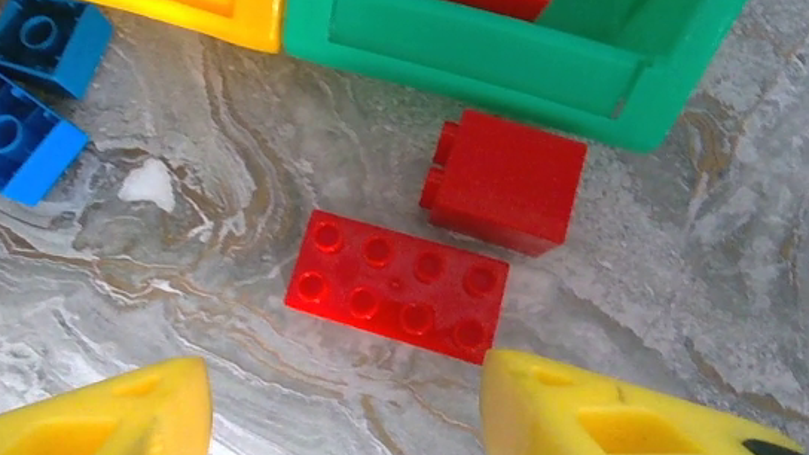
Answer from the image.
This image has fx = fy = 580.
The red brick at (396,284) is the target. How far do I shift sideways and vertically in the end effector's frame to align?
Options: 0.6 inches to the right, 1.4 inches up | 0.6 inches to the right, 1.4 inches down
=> 0.6 inches to the right, 1.4 inches down
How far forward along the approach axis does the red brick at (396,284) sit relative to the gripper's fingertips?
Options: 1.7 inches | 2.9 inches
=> 2.9 inches
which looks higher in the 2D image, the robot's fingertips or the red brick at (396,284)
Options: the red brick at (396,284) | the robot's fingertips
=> the red brick at (396,284)
